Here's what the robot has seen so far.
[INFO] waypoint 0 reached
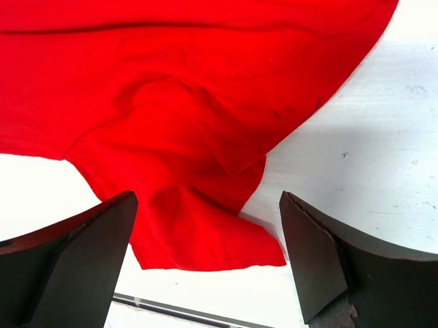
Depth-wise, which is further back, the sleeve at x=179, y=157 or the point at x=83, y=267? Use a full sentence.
Comparing how far the sleeve at x=179, y=157 and the point at x=83, y=267 are from the camera, the farther is the sleeve at x=179, y=157.
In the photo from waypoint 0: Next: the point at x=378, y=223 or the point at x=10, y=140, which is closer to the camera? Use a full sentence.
Measured from the camera, the closer of the point at x=378, y=223 and the point at x=10, y=140 is the point at x=378, y=223.
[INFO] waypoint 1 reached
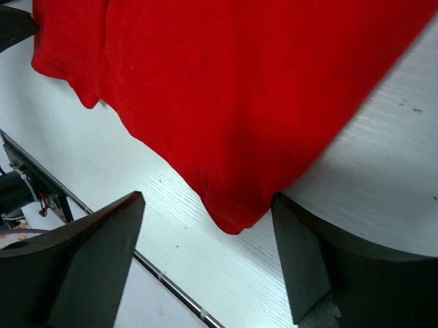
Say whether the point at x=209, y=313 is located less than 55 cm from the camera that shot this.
Yes.
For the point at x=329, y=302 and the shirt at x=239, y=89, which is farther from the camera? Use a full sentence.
Depth comparison of the point at x=329, y=302 and the shirt at x=239, y=89: the farther is the shirt at x=239, y=89.
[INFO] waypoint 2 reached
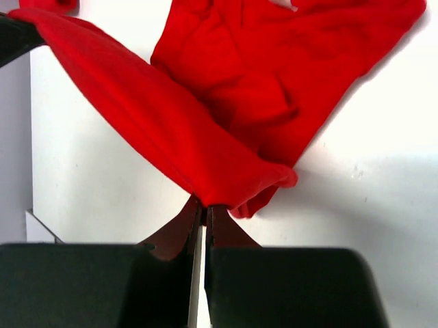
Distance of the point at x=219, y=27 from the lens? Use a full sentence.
The scene depth at the point at x=219, y=27 is 30.1 cm.
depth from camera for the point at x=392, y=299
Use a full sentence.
The point at x=392, y=299 has a depth from the camera of 23.0 cm.
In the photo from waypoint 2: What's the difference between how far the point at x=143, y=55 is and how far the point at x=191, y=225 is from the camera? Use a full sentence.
The distance from the camera to the point at x=143, y=55 exceeds that to the point at x=191, y=225 by 30.0 cm.
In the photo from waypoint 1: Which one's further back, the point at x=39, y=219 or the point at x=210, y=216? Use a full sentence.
As for the point at x=39, y=219 and the point at x=210, y=216, the farther away is the point at x=39, y=219.
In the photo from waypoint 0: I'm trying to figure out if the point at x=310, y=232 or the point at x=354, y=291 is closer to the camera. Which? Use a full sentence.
Between the point at x=354, y=291 and the point at x=310, y=232, the nearer to the camera turns out to be the point at x=354, y=291.
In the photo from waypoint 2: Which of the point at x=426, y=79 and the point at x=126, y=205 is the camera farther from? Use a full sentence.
Of the point at x=426, y=79 and the point at x=126, y=205, the more distant from the viewpoint is the point at x=126, y=205.
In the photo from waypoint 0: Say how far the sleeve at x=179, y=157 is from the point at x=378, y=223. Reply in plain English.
Straight-line distance, the sleeve at x=179, y=157 to the point at x=378, y=223: 15.7 cm.
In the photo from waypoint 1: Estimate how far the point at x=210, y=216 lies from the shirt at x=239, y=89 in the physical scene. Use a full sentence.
The vector from the shirt at x=239, y=89 to the point at x=210, y=216 has a length of 8.7 cm.
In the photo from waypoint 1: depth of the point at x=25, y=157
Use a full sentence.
The scene depth at the point at x=25, y=157 is 45.7 cm.
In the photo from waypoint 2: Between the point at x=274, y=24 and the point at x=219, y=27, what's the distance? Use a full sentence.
The point at x=274, y=24 and the point at x=219, y=27 sit about 6.9 cm from each other.
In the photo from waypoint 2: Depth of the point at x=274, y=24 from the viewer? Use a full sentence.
In camera coordinates, the point at x=274, y=24 has a depth of 26.3 cm.
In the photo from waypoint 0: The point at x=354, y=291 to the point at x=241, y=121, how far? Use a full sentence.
Measured in 3D, the distance from the point at x=354, y=291 to the point at x=241, y=121 is 13.2 cm.
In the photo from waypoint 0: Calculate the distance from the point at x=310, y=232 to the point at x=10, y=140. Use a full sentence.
The direct distance between the point at x=310, y=232 and the point at x=10, y=140 works out to 29.3 cm.
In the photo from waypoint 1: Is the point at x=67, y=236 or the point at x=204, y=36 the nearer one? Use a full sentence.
Looking at the point at x=67, y=236 and the point at x=204, y=36, the camera sits closer to the point at x=67, y=236.
